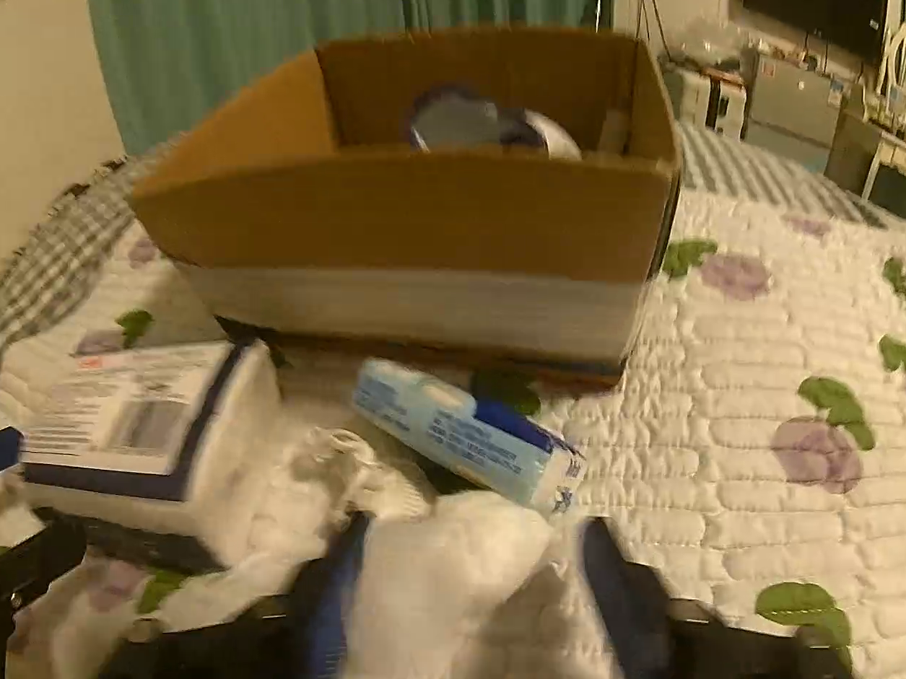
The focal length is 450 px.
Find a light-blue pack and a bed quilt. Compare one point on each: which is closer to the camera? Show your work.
Light-blue pack: pixel (473, 443), depth ≈ 13.1 cm
Bed quilt: pixel (805, 371), depth ≈ 17.5 cm
Comparison: 13.1 < 17.5
Closer: light-blue pack
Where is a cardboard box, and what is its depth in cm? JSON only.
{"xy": [408, 212], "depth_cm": 12.5}
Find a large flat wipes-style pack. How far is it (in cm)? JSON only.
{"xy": [141, 443], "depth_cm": 11.3}
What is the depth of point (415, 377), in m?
0.14
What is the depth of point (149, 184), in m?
0.14
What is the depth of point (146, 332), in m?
0.23
